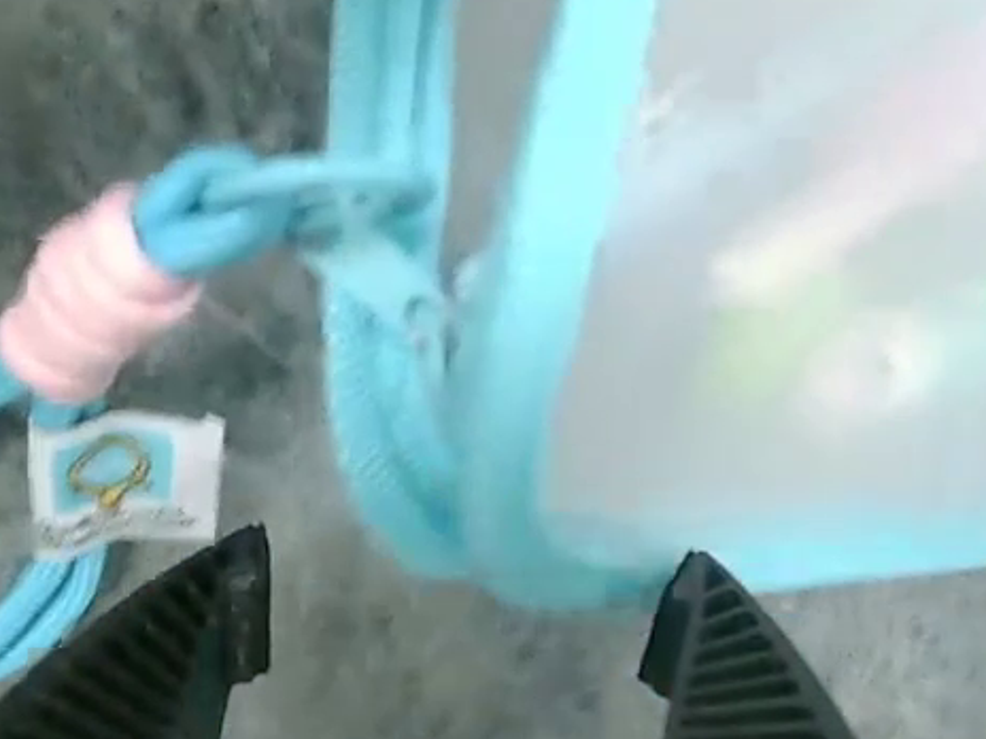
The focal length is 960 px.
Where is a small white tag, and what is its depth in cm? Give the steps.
Pixel: (128, 474)
Endpoints: (30, 490), (218, 476)
Size in pixels = sqrt((218 - 30)^2 + (490 - 476)^2) = 189 px
True size ≈ 3.3 cm
Distance from the camera = focal length * true size / size in pixels = 960 * 3.3 / 189 = 16.8 cm
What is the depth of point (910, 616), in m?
0.241
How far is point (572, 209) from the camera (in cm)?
11.9
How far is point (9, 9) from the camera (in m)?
0.165
